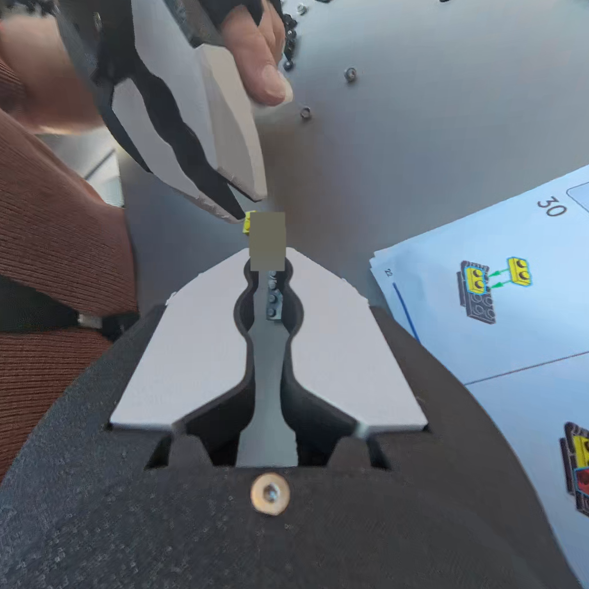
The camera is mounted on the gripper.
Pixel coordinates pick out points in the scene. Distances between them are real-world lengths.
1. Let me check the distance from point <557, 180> to point <546, 209>.
18 mm.
2. Depth-wise, which is further back, point <564, 392> or point <268, 323>?
Point <268, 323>.
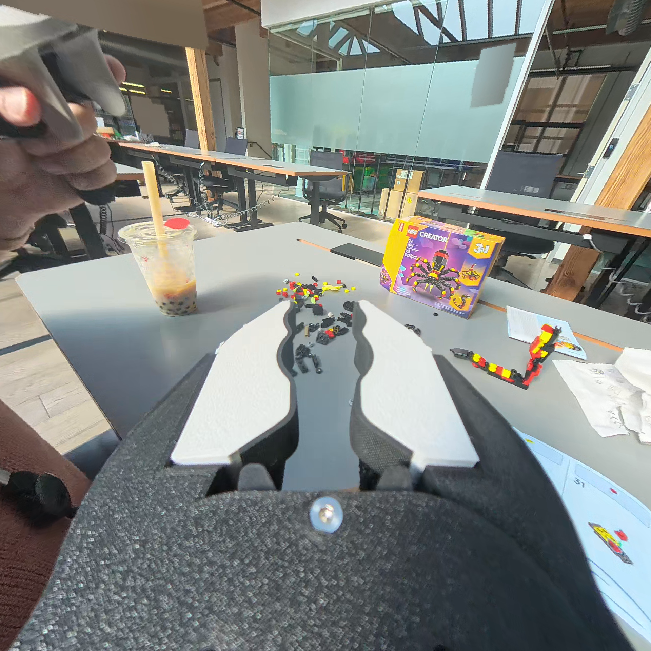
3. Let me check the distance from point <308, 367> to point <526, 294>.
550 mm.
4. Depth-wise, which is further back, point <384, 63> or point <308, 367>?
Point <384, 63>.
